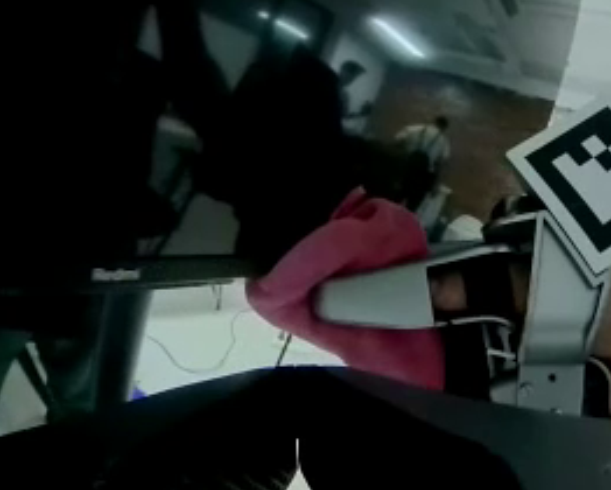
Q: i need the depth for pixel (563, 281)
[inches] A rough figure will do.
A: 5 inches
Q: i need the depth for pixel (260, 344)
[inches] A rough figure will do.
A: 69 inches
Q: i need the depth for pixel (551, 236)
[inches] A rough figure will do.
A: 5 inches
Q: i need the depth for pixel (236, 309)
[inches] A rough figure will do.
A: 77 inches
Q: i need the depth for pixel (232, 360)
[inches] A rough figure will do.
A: 61 inches
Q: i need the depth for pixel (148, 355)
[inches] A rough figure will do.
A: 54 inches
